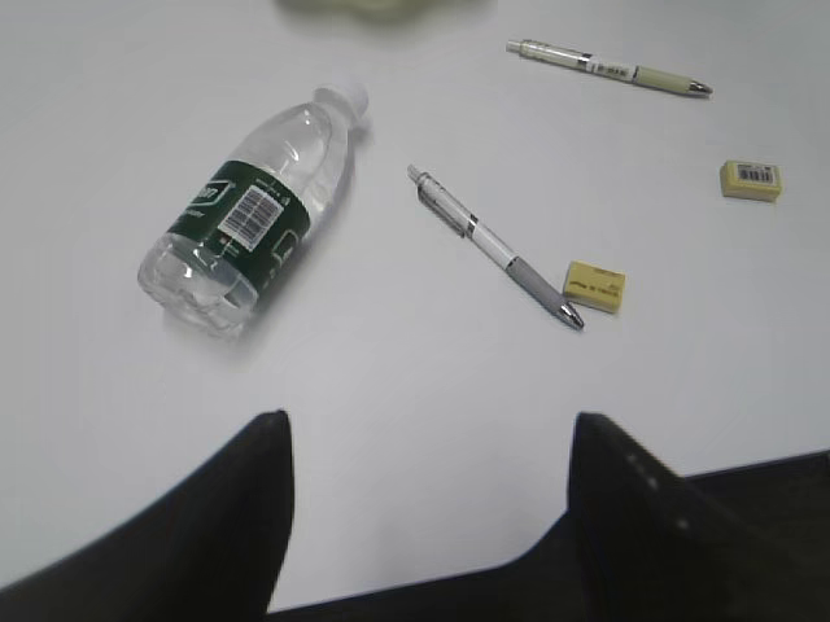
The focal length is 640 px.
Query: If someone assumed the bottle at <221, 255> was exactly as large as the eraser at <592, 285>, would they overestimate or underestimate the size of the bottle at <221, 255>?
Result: underestimate
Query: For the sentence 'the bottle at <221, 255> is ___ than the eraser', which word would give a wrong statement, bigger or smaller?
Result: smaller
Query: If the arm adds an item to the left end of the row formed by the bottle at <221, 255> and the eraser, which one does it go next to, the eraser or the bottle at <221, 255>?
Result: the bottle
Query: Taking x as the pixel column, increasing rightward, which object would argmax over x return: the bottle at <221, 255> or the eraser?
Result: the eraser
